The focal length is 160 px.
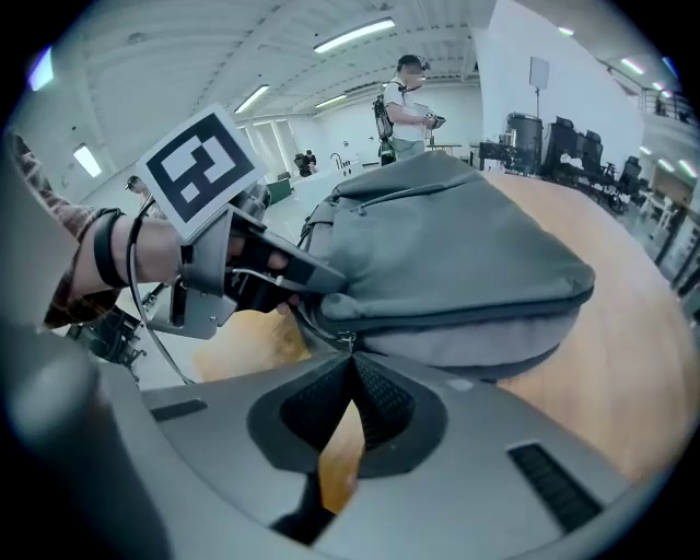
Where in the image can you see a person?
(403,92)

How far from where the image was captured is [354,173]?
327.0 cm

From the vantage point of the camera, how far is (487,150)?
40.29 inches

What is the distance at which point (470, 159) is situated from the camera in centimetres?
178.5

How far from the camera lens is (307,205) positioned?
2.991m
